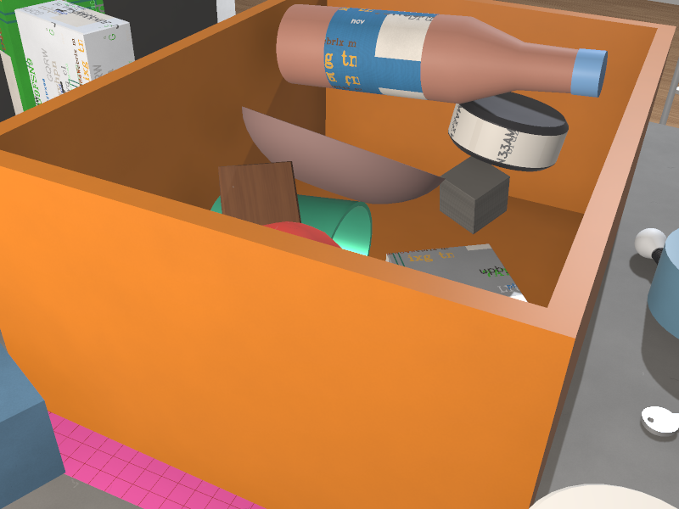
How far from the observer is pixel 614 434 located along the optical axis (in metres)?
0.427

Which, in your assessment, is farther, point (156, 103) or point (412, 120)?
point (412, 120)

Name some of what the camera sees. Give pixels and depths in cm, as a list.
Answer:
- bulb [650,243]: 56.8 cm
- can [509,131]: 50.1 cm

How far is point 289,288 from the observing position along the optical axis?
0.943 feet

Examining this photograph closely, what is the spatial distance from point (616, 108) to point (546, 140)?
110 millimetres

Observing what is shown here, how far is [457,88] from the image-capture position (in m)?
0.492

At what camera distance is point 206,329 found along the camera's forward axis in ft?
1.065

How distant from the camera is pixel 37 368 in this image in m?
0.412

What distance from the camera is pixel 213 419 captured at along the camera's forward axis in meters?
0.359

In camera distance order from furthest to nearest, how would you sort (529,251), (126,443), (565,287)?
(529,251) > (126,443) > (565,287)

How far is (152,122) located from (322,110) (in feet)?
0.842

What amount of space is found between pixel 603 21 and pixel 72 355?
44.8cm

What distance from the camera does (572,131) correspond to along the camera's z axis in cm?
60.2

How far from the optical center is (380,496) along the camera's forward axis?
330 millimetres

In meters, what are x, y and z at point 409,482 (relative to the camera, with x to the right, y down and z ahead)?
(0.031, 0.101, 0.316)

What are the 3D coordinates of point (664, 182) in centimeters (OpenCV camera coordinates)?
(31.4, -6.9, 69.3)

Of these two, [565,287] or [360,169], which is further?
[360,169]

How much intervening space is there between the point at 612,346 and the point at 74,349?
348mm
